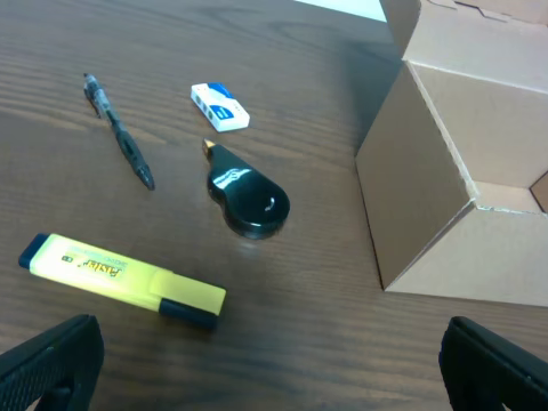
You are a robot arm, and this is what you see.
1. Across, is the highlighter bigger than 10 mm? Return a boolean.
true
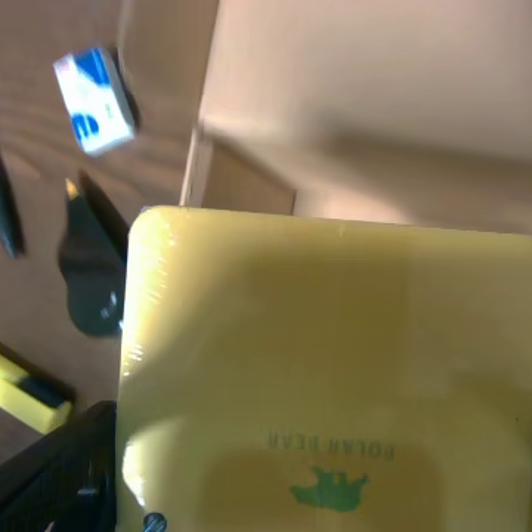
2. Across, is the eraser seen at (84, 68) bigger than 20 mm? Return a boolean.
true
